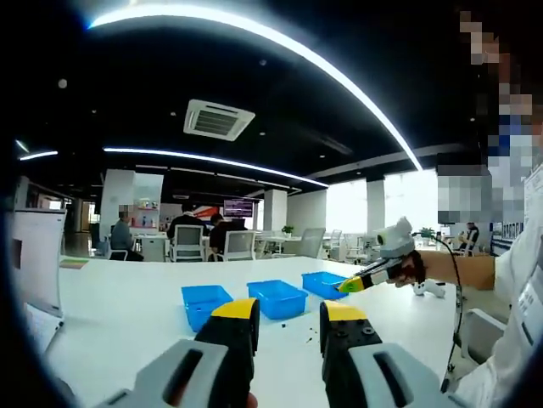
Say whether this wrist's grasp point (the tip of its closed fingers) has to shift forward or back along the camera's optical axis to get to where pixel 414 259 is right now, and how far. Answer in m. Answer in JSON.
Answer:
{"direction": "forward", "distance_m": 0.160}

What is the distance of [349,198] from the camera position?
4995mm

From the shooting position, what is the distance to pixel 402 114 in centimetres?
201.6

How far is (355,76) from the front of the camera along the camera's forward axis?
1515 mm

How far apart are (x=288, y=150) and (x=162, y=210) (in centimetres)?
399.2

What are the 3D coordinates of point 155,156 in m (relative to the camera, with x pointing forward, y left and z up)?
(3.454, 3.255, 1.633)

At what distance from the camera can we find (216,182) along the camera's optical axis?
513.5 cm

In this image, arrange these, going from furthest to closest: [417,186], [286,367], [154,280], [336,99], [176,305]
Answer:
[417,186] → [336,99] → [154,280] → [176,305] → [286,367]

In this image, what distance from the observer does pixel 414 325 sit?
298 mm

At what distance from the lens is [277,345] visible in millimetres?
291

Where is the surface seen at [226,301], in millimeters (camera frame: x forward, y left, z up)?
(442, 161, -220)

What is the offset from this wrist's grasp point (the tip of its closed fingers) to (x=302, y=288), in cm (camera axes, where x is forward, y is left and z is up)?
(54.6, -7.4, -21.4)

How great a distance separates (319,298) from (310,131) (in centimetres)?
305.6

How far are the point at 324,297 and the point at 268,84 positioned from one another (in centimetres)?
234.1

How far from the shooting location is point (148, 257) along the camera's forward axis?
2327mm

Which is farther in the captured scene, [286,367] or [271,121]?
[271,121]

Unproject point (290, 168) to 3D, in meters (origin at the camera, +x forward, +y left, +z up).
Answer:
(4.876, -0.177, 1.473)

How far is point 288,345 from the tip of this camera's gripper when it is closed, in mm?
257

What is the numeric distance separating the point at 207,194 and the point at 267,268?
494.3 centimetres

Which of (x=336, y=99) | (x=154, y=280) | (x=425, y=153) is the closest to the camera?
(x=154, y=280)

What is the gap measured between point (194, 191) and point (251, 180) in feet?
6.11

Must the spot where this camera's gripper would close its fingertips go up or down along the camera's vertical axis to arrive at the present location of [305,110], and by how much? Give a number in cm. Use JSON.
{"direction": "up", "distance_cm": 173.4}

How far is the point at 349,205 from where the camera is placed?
497.7 cm

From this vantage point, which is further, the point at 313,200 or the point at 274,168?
the point at 313,200

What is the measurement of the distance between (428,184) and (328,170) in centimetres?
287.8

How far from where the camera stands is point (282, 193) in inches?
218.61

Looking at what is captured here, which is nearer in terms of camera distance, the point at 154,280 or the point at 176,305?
the point at 176,305
